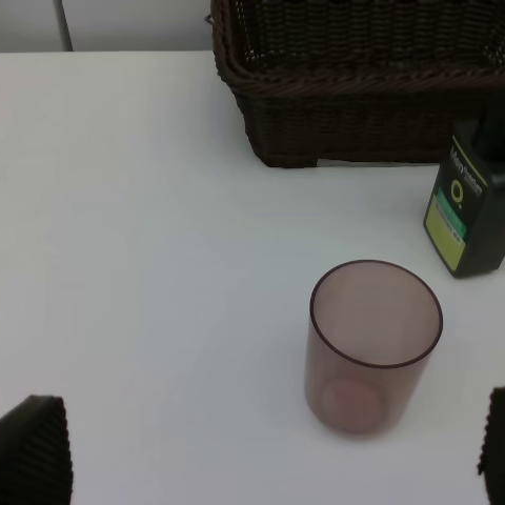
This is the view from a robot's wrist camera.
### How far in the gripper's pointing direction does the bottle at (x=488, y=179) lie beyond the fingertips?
About 10.8 in

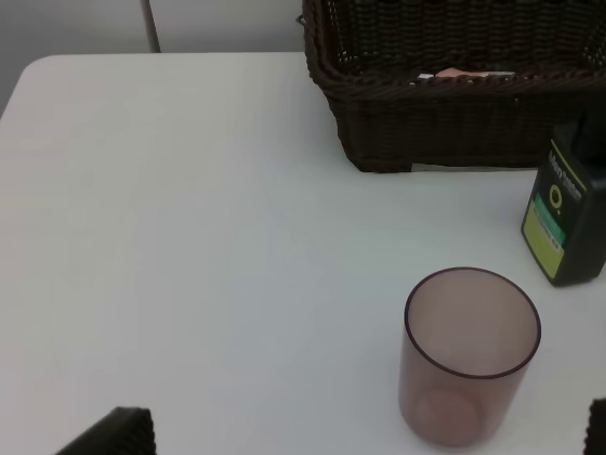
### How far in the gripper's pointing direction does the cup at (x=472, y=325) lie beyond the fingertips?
About 9.1 in

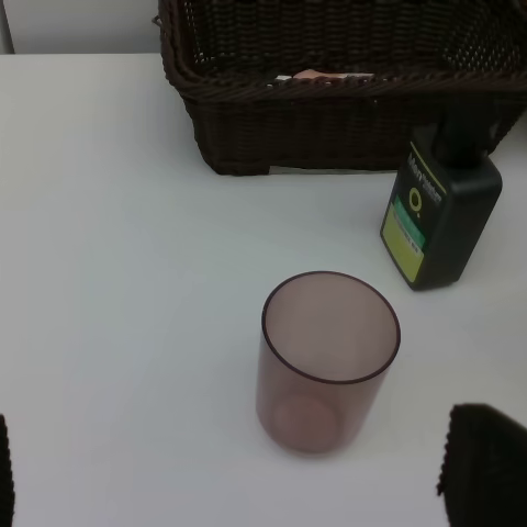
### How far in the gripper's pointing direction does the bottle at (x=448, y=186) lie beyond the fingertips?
About 10.9 in

